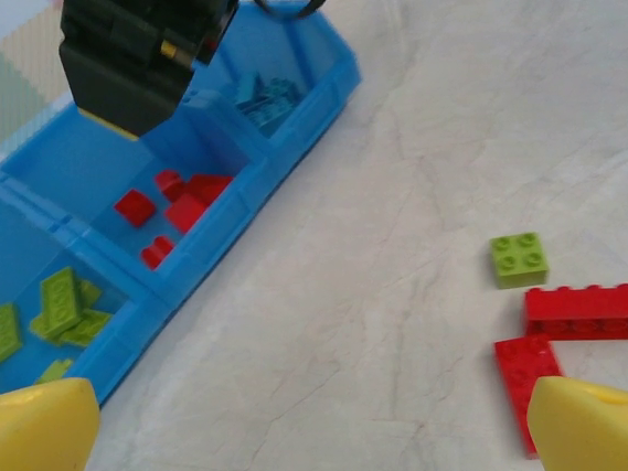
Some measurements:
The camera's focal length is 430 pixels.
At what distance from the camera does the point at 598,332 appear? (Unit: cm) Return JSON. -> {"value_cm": 26.3}
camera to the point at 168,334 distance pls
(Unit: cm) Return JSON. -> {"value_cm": 37.5}
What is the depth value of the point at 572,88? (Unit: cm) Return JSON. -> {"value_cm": 39.6}
